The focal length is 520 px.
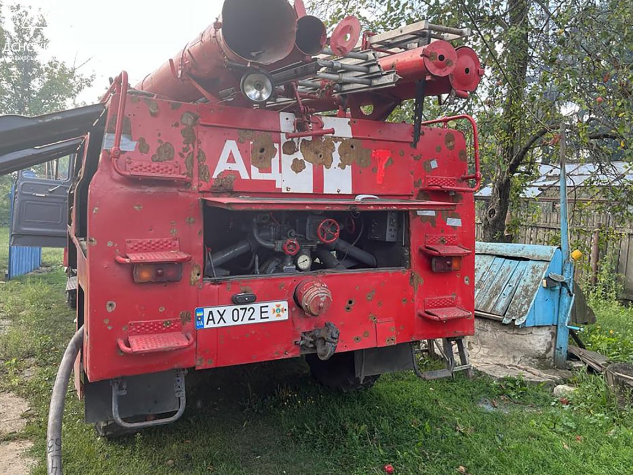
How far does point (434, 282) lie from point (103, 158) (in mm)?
2341

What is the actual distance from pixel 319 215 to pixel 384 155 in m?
0.61

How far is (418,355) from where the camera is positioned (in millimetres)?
5595

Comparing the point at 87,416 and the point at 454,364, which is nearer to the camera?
the point at 87,416

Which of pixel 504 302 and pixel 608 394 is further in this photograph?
pixel 504 302

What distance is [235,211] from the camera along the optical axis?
3.50 meters

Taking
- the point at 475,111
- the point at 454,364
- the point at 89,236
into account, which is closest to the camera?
the point at 89,236

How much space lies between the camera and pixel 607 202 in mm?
5944

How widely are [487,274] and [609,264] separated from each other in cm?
392

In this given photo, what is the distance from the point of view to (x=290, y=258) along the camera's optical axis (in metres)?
3.40

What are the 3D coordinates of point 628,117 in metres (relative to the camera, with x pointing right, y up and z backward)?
(3.01, 1.16, -4.98)

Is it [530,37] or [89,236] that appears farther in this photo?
[530,37]

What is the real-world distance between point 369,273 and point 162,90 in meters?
1.83

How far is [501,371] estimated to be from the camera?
5.32m

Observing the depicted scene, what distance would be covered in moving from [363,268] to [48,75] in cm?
2229

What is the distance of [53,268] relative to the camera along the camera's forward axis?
12.3 metres

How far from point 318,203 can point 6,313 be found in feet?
20.6

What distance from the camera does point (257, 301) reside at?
3.15m

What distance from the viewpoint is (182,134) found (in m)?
2.97

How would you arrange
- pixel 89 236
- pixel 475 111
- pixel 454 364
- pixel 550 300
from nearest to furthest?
pixel 89 236
pixel 454 364
pixel 550 300
pixel 475 111

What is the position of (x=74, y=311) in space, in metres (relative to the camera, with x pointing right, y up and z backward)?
(-3.44, -1.05, -7.54)

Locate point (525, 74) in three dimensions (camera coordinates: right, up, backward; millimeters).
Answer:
(2519, 1966, -6216)

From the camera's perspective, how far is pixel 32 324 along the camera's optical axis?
679 cm
